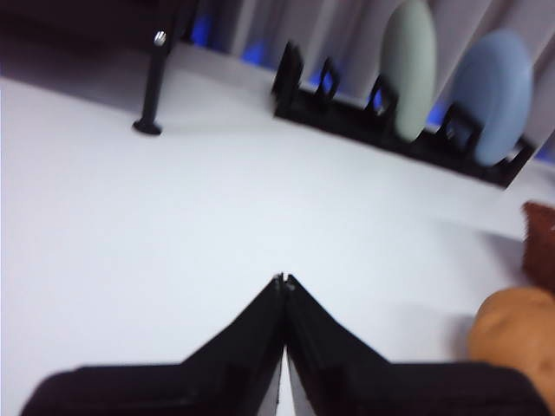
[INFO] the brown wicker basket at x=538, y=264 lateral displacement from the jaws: right 269 mm
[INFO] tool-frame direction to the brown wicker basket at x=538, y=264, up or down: down
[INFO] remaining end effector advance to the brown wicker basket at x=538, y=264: 256 mm
